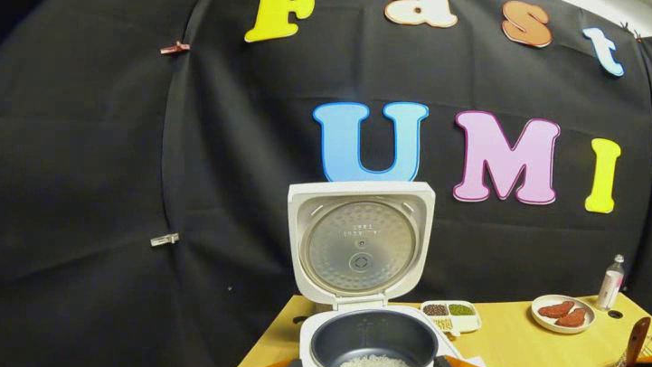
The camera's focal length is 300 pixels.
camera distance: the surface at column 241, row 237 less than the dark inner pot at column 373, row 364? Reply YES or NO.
NO
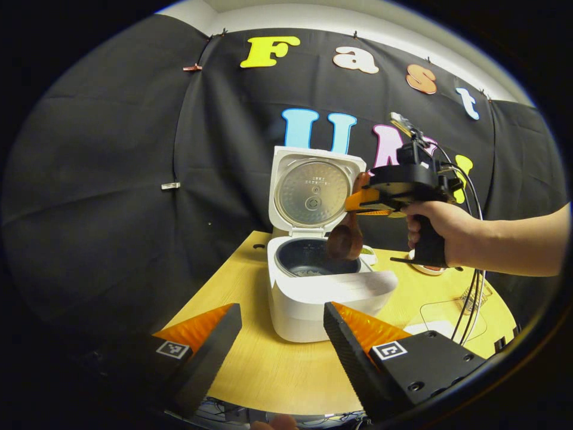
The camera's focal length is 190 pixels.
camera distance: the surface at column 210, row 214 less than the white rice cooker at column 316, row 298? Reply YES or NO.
NO
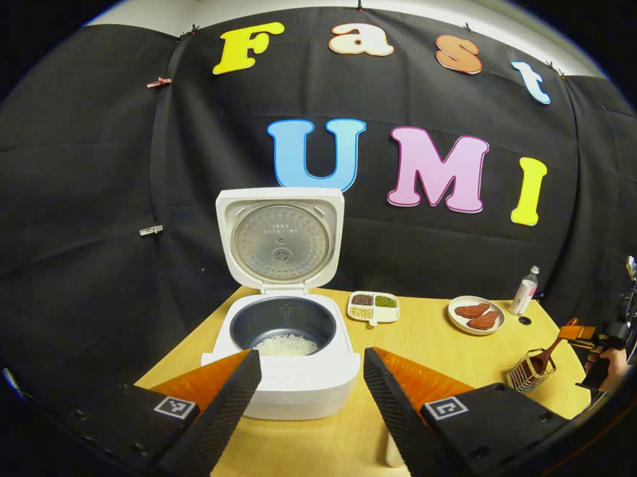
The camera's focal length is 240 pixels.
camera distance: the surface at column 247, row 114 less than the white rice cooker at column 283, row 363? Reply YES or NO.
NO
